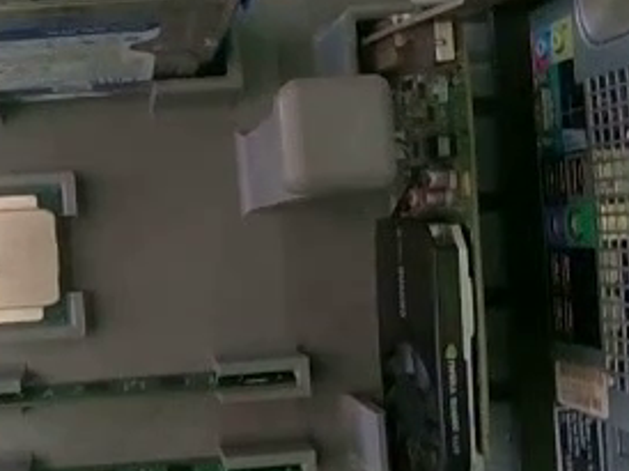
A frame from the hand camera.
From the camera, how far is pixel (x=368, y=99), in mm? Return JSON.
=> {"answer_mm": 238}
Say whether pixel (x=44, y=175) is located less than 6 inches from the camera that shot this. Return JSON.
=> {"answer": false}
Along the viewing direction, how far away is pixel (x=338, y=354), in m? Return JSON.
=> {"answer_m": 0.375}
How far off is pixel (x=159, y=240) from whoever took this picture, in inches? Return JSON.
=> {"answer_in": 14.2}
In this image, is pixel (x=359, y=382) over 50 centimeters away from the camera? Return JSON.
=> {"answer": false}
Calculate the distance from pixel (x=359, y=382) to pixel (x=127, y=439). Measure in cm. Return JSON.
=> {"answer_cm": 9.7}
